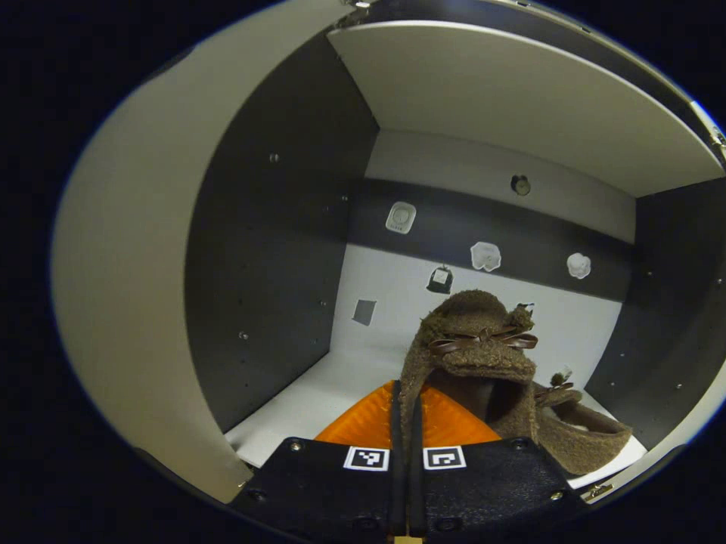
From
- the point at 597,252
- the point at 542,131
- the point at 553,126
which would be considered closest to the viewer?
the point at 553,126

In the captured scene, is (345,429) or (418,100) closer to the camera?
(345,429)

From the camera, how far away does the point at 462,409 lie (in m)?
0.10

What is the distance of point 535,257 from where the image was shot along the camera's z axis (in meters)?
0.26

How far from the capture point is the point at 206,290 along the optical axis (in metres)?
0.14

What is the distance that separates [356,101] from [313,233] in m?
0.19

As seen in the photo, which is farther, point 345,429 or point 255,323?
point 255,323

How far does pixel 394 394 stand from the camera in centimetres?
11.8

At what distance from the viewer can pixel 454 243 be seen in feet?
0.94

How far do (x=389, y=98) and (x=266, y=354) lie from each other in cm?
36.2

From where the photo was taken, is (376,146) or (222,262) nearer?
(222,262)

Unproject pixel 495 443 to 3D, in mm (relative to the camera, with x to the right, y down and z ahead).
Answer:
(42, 68, 53)

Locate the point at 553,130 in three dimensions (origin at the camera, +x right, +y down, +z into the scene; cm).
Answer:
(22.0, -20.4, 17.5)

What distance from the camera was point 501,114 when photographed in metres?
0.20

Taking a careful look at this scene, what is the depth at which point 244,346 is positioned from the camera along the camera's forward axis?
0.18 metres

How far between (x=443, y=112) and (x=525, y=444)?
0.36 metres

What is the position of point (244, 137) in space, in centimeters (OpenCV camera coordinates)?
(-8.2, -9.8, 12.0)

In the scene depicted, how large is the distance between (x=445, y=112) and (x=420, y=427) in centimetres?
35.4

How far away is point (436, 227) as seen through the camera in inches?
11.45

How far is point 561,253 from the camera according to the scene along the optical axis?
0.24 m

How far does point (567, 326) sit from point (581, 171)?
0.27 metres

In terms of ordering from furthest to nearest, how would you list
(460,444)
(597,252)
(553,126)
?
1. (597,252)
2. (553,126)
3. (460,444)

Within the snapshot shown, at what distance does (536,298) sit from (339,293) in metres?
0.28
